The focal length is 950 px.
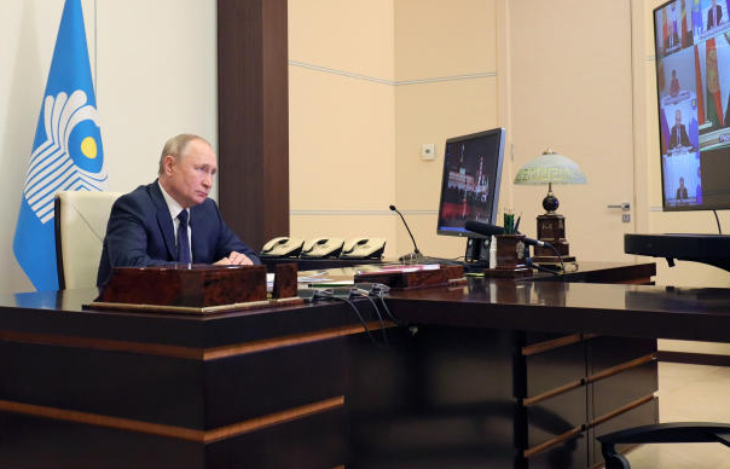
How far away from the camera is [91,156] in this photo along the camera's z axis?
14.3ft

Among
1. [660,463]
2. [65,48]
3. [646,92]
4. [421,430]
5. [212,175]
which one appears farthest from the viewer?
[646,92]

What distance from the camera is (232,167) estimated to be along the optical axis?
548 cm

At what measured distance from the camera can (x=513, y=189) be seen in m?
6.66

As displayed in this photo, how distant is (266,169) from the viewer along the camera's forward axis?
17.7 ft

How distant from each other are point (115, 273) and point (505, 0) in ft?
16.7

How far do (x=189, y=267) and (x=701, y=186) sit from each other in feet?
5.42

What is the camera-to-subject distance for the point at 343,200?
6.48 m

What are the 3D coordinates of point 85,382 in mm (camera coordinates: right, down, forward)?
(-595, 315, 2004)

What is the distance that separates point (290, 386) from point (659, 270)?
453cm

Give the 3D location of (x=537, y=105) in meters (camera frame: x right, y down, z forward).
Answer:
(1.17, -0.88, 6.51)

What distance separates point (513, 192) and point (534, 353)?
373cm

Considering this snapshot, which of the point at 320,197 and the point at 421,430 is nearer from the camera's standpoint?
the point at 421,430

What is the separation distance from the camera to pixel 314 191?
6212 millimetres

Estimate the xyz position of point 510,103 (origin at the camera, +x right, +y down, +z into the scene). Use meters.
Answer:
(1.01, -0.91, 6.61)

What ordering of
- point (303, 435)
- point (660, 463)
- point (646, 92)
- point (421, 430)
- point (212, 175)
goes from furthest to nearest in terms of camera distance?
1. point (646, 92)
2. point (660, 463)
3. point (212, 175)
4. point (421, 430)
5. point (303, 435)

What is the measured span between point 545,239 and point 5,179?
2494 mm

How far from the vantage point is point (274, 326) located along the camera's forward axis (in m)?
1.95

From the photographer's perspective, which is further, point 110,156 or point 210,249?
point 110,156

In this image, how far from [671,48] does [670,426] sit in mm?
1258

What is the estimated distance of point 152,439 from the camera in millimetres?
1894

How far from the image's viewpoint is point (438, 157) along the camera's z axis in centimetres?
684

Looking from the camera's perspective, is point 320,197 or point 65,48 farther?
point 320,197
